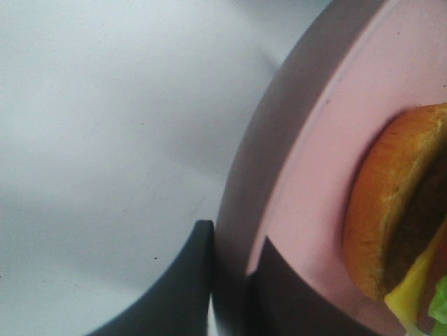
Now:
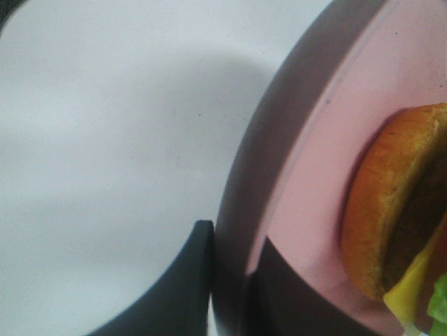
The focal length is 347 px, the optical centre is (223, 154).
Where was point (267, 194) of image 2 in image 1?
moved
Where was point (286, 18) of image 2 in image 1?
[164, 182]
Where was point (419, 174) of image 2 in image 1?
moved
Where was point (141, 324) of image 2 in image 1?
on the gripper
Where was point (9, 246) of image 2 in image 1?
out of view
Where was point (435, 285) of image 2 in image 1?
moved
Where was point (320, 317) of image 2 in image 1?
on the gripper
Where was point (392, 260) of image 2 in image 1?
moved
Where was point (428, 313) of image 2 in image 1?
moved
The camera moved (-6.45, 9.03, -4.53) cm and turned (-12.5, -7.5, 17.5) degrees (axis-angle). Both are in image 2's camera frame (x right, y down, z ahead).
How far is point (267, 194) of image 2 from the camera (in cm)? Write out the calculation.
Same point in image 1: it moved, so can't triangulate
Estimated depth ≈ 7.4 cm
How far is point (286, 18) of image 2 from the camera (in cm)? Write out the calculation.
Same point in image 1: (164, 182)
Lens distortion: small
Without the rotation = (164, 182) rotated by (12.5, 7.5, -17.5) degrees = (209, 117)
Disparity in y = 117 − 18 = 99 px
Pixels from centre = 117 − 154 = -37 px
Depth = (focal length × move down − pixels from centre × move ahead) / disparity = (347 × 9.03 − (-37) × (-4.53)) / 99 = (3133.41 − 167.61) / 99 = 2965.8 / 99 = 30.0 cm
